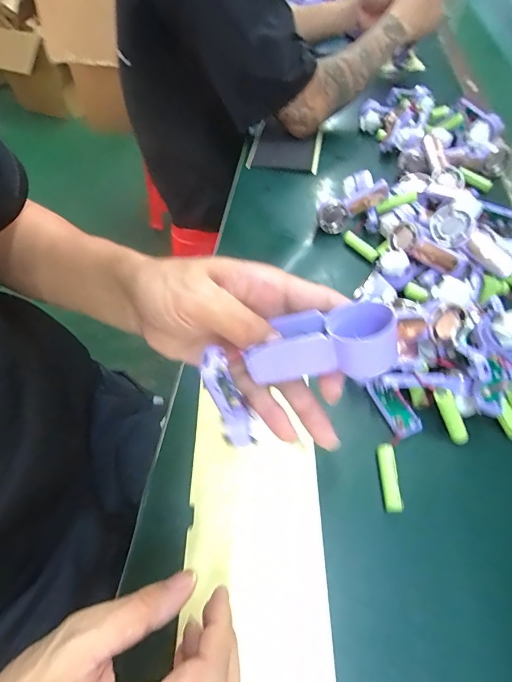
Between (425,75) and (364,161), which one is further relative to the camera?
(425,75)

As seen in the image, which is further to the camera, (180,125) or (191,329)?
(180,125)

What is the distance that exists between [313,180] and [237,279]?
410 mm

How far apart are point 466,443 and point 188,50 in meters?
0.683

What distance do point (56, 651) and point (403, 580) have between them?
23.4 cm

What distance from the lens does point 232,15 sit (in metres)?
0.497

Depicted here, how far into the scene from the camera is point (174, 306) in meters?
0.204

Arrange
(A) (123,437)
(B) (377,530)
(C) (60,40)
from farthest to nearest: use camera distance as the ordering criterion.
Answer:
(C) (60,40), (A) (123,437), (B) (377,530)

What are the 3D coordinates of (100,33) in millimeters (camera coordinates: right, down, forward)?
(-435, -861, 995)

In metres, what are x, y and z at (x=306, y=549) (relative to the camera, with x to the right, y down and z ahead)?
(0.040, 0.164, 0.279)

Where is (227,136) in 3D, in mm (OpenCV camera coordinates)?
(-53, -380, 662)

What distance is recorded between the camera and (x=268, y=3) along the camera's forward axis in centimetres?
49.4

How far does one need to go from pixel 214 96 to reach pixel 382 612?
2.389 ft

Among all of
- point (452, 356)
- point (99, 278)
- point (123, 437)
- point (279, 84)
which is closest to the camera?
point (99, 278)

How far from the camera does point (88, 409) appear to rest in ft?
1.271

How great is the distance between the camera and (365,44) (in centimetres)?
60.7

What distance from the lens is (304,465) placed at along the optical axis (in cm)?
30.0

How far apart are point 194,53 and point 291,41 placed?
0.154m

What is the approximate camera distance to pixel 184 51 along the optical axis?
577 millimetres

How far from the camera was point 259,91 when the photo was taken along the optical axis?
573 mm

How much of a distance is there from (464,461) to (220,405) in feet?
0.761

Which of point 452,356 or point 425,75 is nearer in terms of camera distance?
point 452,356

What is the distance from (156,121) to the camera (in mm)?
720
